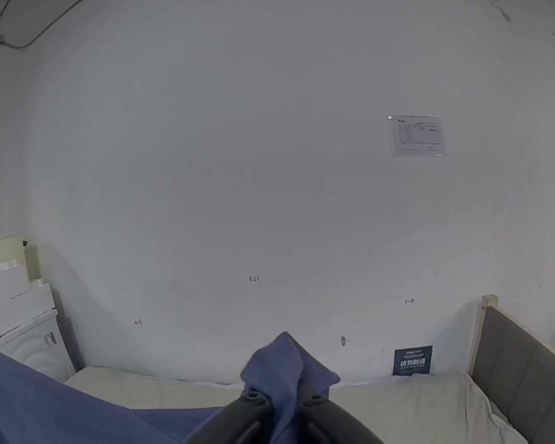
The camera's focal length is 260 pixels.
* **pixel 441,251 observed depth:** 86.5 cm
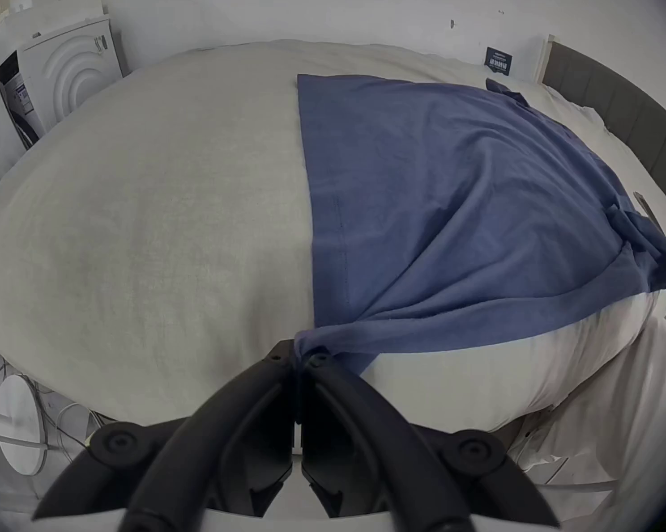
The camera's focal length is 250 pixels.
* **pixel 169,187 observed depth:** 19.3 cm
